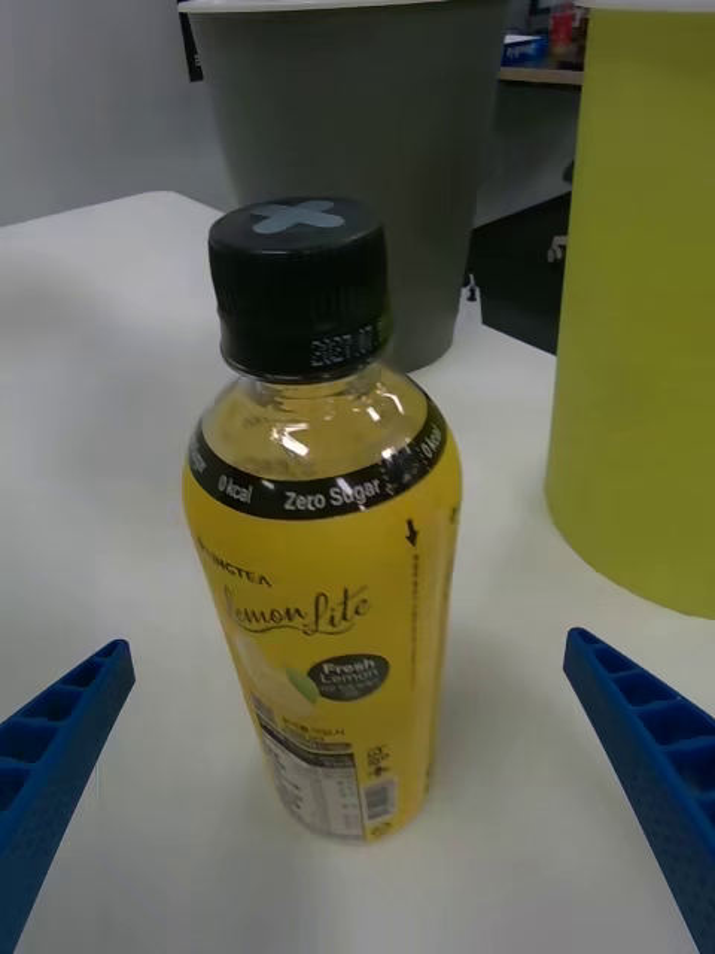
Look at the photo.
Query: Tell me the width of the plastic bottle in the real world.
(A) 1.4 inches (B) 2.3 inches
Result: B
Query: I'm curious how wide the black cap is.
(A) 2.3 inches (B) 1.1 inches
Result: B
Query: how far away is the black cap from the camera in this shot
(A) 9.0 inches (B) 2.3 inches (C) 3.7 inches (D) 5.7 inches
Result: C
